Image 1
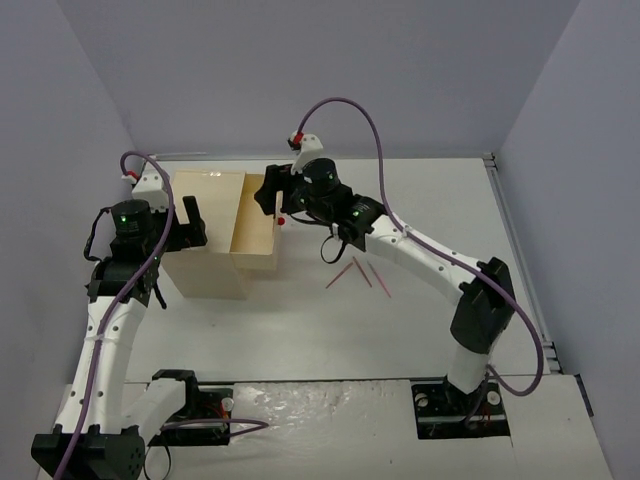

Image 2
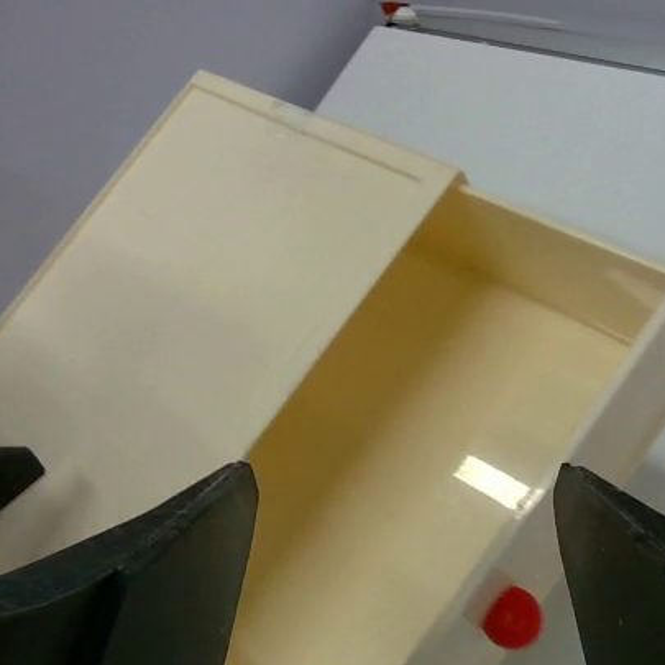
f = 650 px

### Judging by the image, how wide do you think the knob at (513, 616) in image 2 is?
Approx. 1.9 centimetres

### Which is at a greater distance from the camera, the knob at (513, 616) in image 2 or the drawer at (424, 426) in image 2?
The drawer

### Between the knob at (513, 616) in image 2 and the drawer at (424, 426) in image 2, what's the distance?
Approx. 9.7 centimetres

